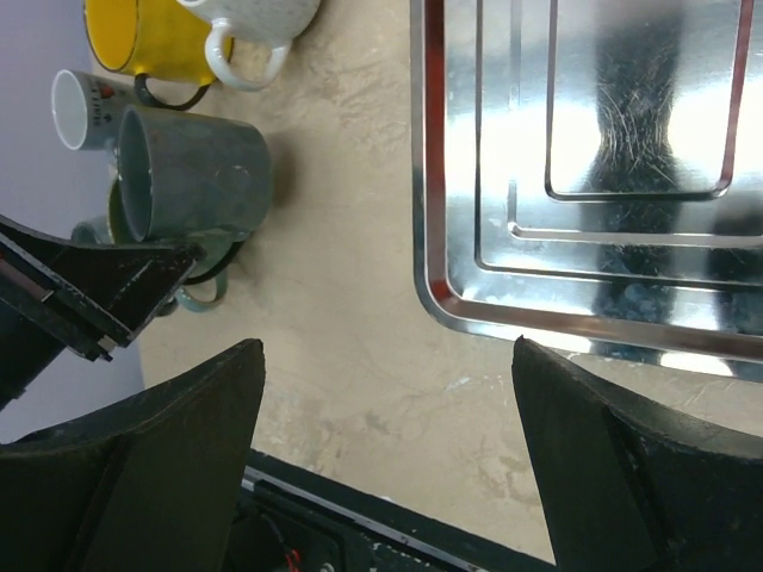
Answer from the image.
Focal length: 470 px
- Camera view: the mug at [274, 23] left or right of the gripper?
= left
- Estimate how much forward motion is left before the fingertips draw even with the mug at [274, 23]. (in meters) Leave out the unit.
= 0.257
